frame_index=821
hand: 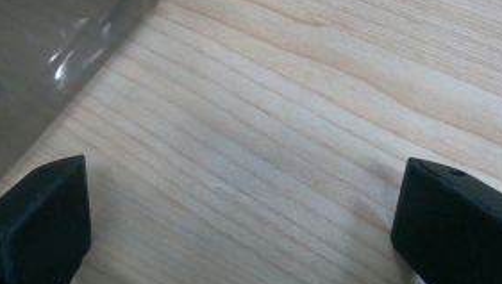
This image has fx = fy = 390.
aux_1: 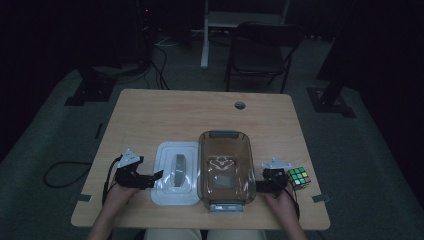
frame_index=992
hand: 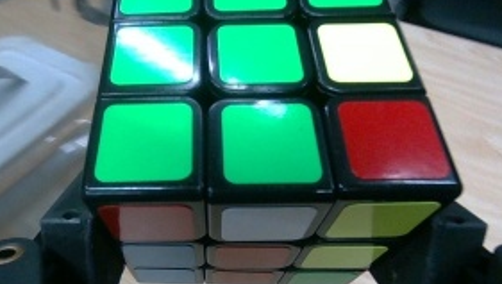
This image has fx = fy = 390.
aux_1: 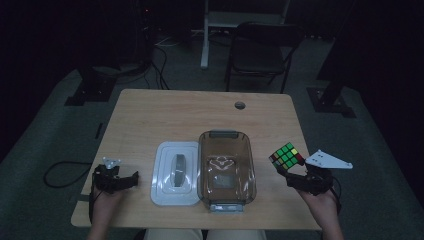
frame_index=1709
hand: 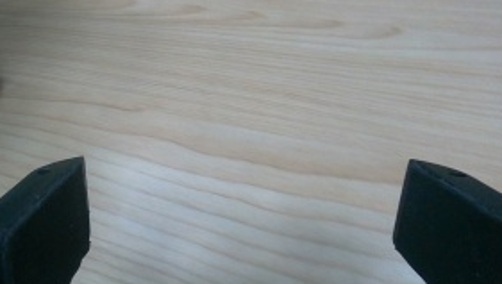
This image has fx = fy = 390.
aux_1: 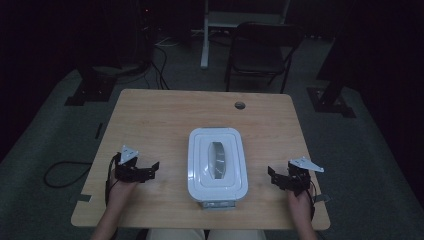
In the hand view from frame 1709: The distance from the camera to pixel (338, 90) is 202 mm.
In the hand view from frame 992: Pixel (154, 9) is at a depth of 82 mm.
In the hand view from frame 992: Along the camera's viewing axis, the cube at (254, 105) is 72 mm out.
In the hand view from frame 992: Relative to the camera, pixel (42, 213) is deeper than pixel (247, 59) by 201 mm.
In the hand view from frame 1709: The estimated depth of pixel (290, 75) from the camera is 209 mm.
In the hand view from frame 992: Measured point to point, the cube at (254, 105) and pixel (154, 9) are 32 mm apart.
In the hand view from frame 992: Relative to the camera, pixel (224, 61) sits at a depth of 76 mm.
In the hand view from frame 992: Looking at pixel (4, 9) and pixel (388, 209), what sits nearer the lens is pixel (388, 209).
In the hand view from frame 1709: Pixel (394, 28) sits 236 mm from the camera.
